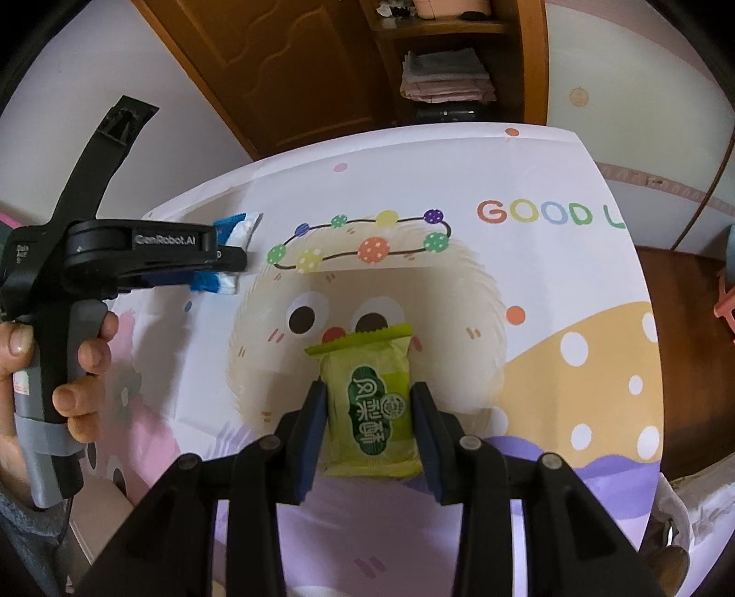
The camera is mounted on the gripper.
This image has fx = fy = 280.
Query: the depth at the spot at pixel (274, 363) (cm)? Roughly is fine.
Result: 16 cm
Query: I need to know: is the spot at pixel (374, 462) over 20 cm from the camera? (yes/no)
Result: no
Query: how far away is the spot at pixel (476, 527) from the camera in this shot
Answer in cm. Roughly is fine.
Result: 4 cm
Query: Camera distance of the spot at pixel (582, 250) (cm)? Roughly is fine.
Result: 13 cm
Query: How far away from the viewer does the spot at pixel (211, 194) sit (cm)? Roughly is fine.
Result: 28 cm
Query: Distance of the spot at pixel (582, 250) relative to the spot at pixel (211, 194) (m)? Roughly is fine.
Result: 0.37 m
